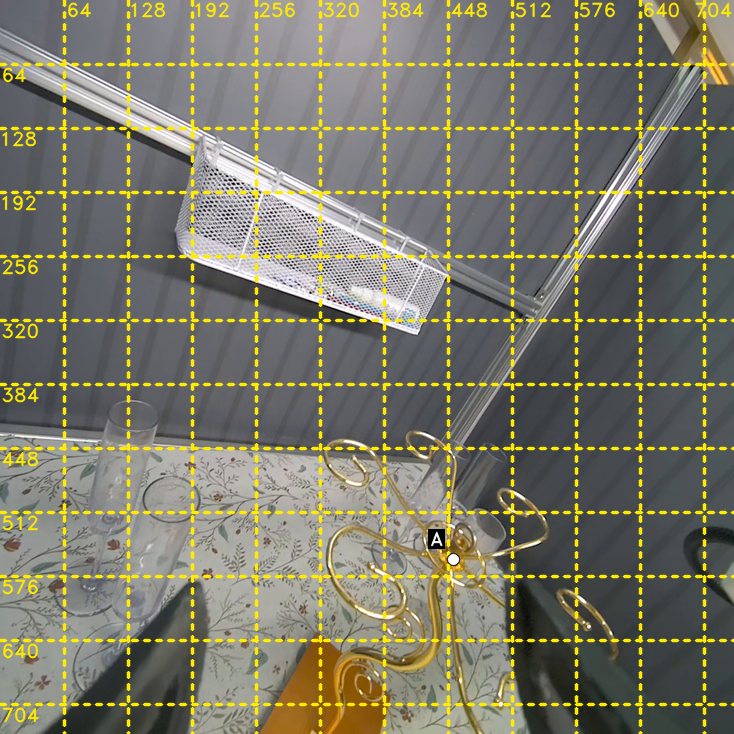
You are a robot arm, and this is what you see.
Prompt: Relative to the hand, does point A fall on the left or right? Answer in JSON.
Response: {"result": "right"}

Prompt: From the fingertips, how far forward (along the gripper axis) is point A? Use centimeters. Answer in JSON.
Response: {"result_cm": 16.7}

